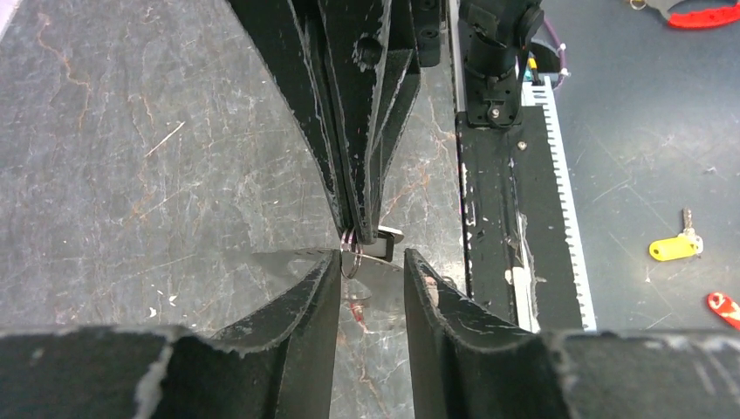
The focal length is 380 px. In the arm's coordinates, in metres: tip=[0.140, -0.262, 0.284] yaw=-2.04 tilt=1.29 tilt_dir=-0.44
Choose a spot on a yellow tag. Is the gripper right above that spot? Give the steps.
Yellow tag: at (669, 249)
Going straight down, the gripper lands at: (396, 329)
Error right in the image ≈ 0.302 m
Error up in the image ≈ 0.080 m
Image right, in the arm's axes = (cos(yaw), sin(yaw)) = (cos(-2.04), sin(-2.04)) = (-0.452, -0.892)
Image up, in the arm's axes = (-sin(yaw), cos(yaw)) = (0.892, -0.452)
Move = error right × image right + error up × image up = 0.302 × (-0.452, -0.892) + 0.080 × (0.892, -0.452) = (-0.065, -0.306) m
Target = tip + move = (0.140, -0.262) + (-0.065, -0.306) = (0.075, -0.568) m
Length of the move = √((-0.065)² + (-0.306)²) = 0.313 m
Lined up (within 0.02 m)? 0.313 ≥ 0.02, so no
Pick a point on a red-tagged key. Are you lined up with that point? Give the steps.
Red-tagged key: at (722, 305)
Going straight down, the gripper lands at: (396, 329)
Error right in the image ≈ 0.338 m
Error up in the image ≈ 0.019 m
Image right, in the arm's axes = (cos(yaw), sin(yaw)) = (cos(-2.04), sin(-2.04)) = (-0.452, -0.892)
Image up, in the arm's axes = (-sin(yaw), cos(yaw)) = (0.892, -0.452)
Move = error right × image right + error up × image up = 0.338 × (-0.452, -0.892) + 0.019 × (0.892, -0.452) = (-0.136, -0.310) m
Target = tip + move = (0.140, -0.262) + (-0.136, -0.310) = (0.004, -0.572) m
Length of the move = √((-0.136)² + (-0.310)²) = 0.339 m
Lined up (within 0.02 m)? 0.339 ≥ 0.02, so no
